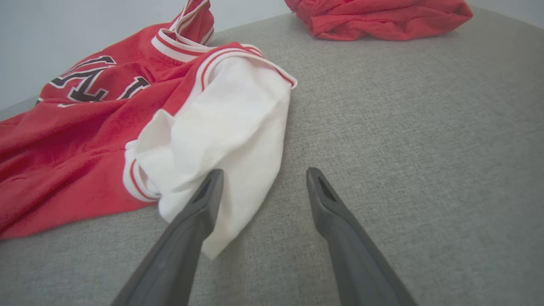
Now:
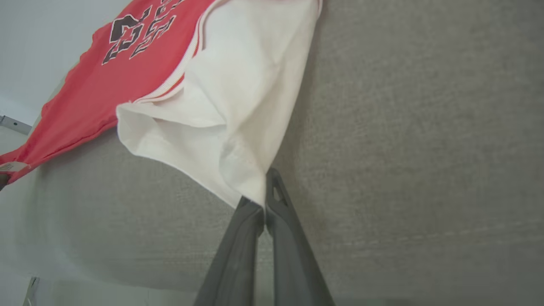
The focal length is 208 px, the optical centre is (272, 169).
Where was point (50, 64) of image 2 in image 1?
out of view
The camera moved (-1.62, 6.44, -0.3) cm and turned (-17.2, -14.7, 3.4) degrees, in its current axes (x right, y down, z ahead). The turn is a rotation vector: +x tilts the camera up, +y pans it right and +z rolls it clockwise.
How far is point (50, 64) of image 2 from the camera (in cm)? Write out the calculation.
Match in image 1: out of view, so can't triangulate
Depth ≈ 65.6 cm
